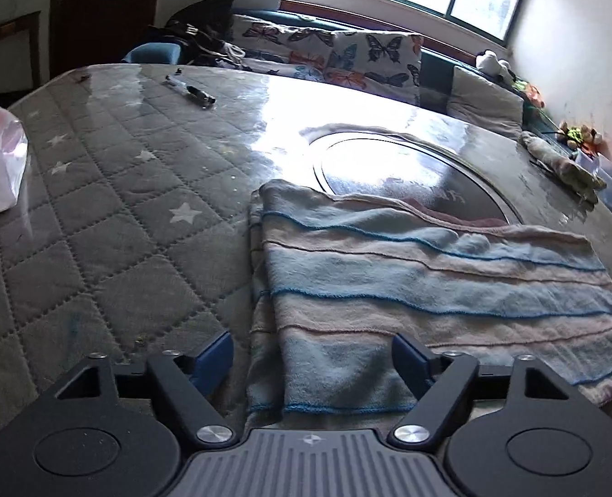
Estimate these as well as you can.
Looking at this photo, what's the depth of the spot at (336, 141)? about 15.4 inches
Distance, the spot at (587, 363) to the striped garment near (425, 295)? about 6.3 inches
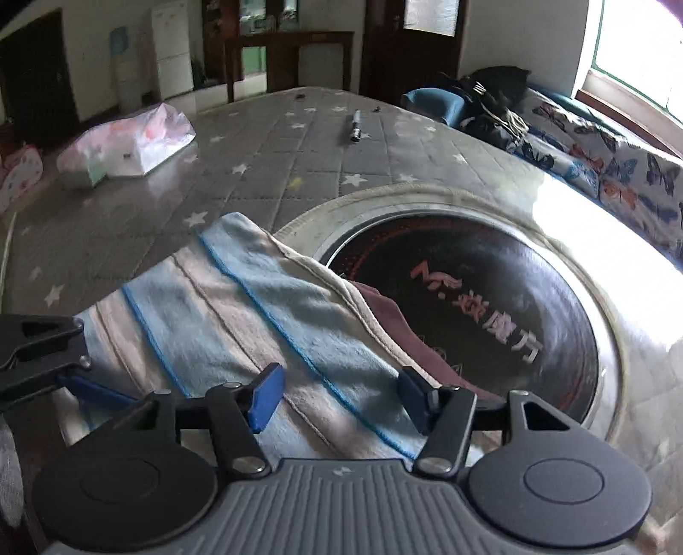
Looking at this photo, what's the depth of the quilted table near (265, 171)? about 12.6 inches
Distance, the spot at (317, 32) to the quilted table near (265, 171)? about 97.9 inches
